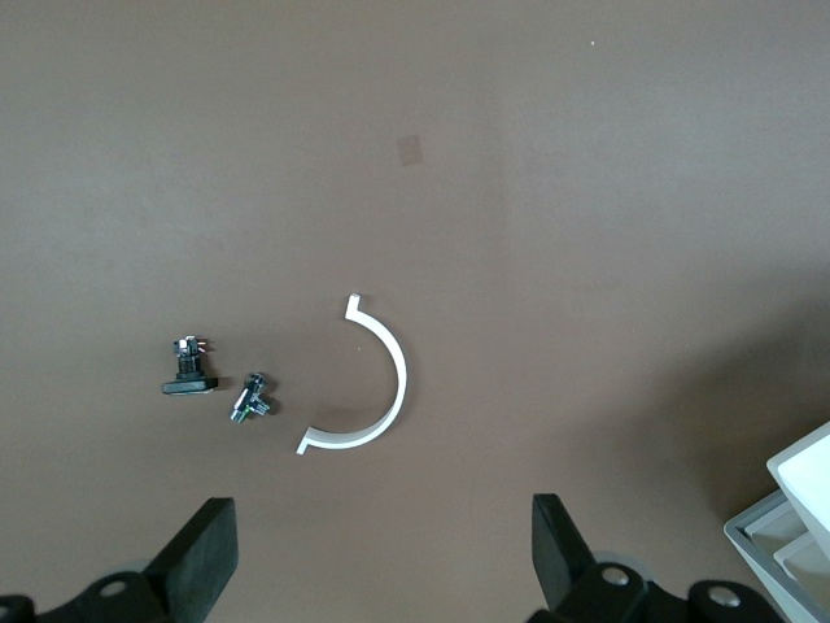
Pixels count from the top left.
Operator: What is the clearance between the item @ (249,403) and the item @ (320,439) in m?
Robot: 0.049 m.
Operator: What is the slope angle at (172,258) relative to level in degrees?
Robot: 0 degrees.
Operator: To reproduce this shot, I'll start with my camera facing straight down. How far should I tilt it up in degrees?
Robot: 9 degrees.
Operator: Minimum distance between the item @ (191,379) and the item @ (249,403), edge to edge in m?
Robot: 0.031 m.
